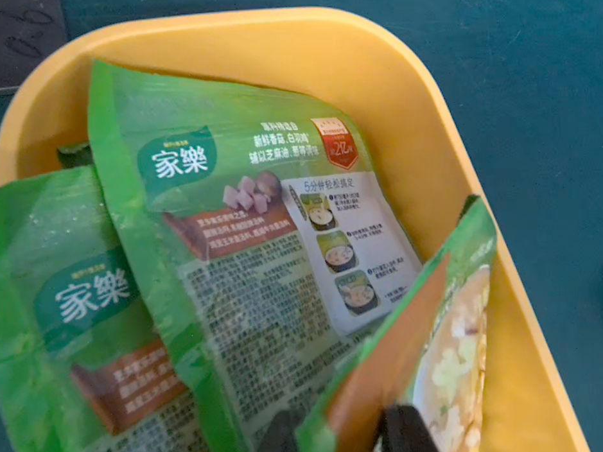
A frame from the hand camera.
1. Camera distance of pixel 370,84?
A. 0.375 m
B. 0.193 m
B.
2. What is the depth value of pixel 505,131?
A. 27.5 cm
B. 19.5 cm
A.
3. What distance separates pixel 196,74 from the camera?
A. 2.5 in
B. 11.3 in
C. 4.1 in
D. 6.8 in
D.
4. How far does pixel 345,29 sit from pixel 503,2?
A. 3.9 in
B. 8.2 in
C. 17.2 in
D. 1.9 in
B.
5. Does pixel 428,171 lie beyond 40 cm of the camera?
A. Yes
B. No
B.
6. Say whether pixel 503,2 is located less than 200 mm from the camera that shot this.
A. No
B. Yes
A.
